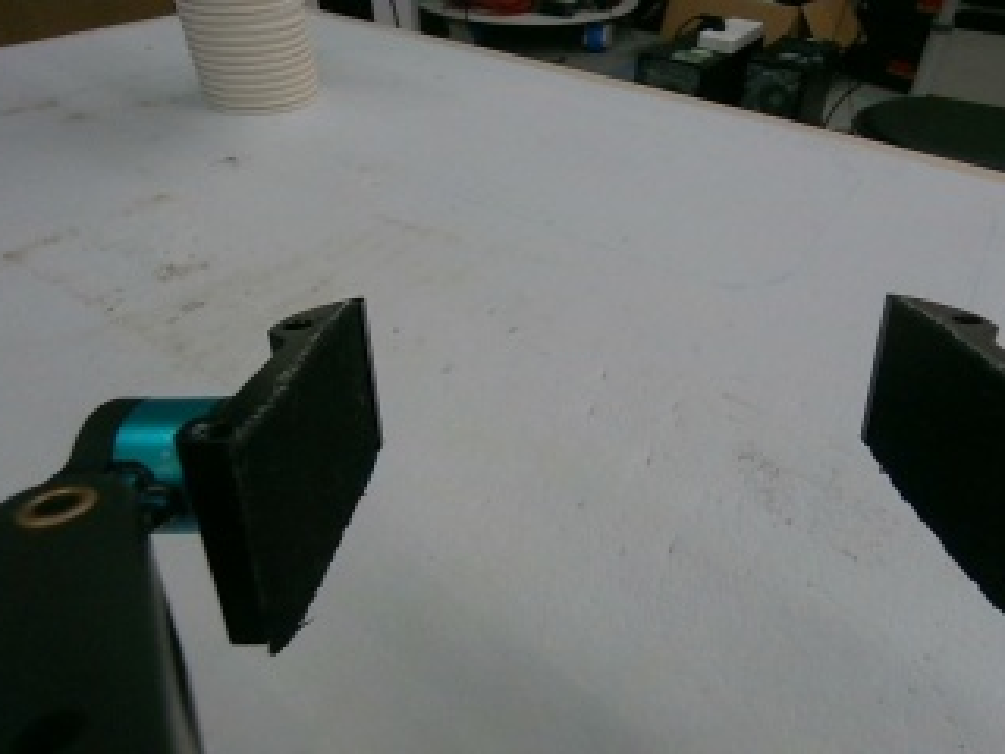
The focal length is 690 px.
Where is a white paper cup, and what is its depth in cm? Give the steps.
Pixel: (246, 36)
Edges: (193, 56), (312, 56)
Size in the image = 312 - 193 = 119 px
True size ≈ 6.9 cm
Distance from the camera = focal length * true size / size in the image = 690 * 6.9 / 119 = 40.0 cm
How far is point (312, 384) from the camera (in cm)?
8.8
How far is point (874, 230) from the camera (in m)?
0.333
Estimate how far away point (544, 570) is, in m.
0.182
